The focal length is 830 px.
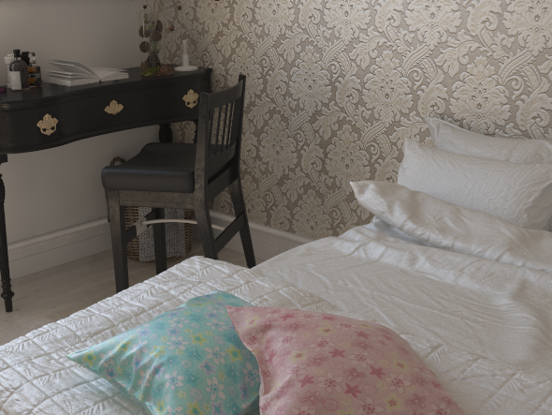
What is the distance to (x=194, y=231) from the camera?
3942 millimetres

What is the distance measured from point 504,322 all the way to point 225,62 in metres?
2.03

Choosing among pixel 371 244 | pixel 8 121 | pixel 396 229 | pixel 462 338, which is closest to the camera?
pixel 462 338

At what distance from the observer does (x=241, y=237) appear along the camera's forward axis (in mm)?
3255

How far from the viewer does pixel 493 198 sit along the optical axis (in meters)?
2.38

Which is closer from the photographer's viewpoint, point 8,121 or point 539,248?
point 539,248

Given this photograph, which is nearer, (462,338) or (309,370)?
(309,370)

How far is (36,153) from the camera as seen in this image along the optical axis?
3453mm

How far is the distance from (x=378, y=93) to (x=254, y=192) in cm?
83

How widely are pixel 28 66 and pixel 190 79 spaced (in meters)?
0.67

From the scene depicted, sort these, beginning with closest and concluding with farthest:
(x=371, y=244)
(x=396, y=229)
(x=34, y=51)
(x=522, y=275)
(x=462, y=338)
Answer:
(x=462, y=338) → (x=522, y=275) → (x=371, y=244) → (x=396, y=229) → (x=34, y=51)

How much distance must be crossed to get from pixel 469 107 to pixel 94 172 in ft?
5.69

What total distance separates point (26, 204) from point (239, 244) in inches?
37.3

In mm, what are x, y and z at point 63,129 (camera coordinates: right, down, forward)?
(-799, -291, 3050)

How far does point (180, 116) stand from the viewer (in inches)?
135

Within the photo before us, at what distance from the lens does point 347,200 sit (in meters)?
3.23

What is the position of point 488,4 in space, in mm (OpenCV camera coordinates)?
(671, -642, 2623)

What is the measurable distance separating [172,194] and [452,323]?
127 cm

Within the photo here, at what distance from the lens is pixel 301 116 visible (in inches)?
130

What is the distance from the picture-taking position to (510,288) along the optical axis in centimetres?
198

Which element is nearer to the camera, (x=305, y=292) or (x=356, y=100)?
(x=305, y=292)

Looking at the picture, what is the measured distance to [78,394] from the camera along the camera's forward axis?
153 centimetres

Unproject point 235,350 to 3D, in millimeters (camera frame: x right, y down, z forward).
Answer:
(-72, 250, 1456)
